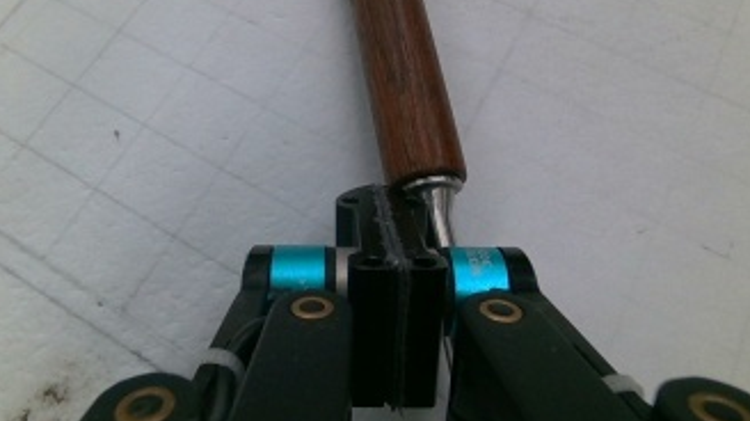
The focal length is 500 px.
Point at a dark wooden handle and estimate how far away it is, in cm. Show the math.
Pixel: (419, 143)
Endpoints: (365, 65), (434, 47)
Apparent span = √((434 - 365)² + (65 - 47)²) = 71 px
Actual span ≈ 1.4 cm
Depth = focal length · actual span / apparent span = 500 · 1.4 / 71 = 9.9 cm
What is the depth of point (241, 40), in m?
0.132
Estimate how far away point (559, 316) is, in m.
0.073
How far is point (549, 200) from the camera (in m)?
0.116
